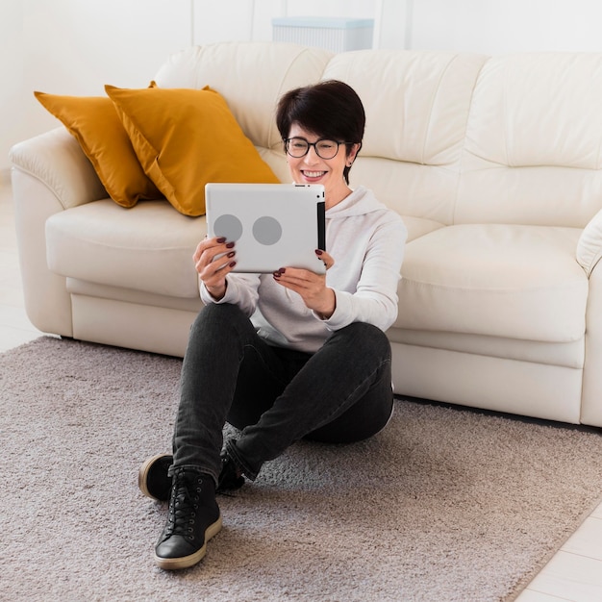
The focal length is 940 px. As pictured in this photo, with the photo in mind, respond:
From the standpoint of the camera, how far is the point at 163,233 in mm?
2588

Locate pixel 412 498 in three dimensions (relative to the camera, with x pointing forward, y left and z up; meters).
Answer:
(1.93, -0.23, -0.41)

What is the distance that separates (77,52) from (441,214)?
3.22 meters

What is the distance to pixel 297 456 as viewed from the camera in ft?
6.97

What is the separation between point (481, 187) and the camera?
2.79m

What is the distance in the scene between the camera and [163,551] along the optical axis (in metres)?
1.66

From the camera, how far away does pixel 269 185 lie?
172cm

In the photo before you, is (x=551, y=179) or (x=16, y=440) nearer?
(x=16, y=440)

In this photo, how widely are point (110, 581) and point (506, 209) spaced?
163 centimetres

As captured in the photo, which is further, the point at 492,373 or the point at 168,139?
the point at 168,139

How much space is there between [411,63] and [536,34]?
1.39 meters

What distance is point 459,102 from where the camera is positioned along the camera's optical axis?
2850 mm

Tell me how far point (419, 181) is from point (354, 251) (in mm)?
900

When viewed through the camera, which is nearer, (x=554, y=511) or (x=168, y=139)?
(x=554, y=511)

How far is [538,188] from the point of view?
273 cm

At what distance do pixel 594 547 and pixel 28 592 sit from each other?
104 centimetres

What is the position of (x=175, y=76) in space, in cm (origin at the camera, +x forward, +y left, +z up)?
(315, 42, 75)

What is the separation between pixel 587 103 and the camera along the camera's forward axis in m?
2.68

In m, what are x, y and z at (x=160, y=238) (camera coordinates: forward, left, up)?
(2.58, 0.39, 0.17)

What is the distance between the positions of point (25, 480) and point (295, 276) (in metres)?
0.77

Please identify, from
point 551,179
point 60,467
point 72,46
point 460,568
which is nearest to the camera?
point 460,568

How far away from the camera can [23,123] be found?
18.1 feet

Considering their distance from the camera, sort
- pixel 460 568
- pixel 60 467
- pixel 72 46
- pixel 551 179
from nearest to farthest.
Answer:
pixel 460 568 → pixel 60 467 → pixel 551 179 → pixel 72 46
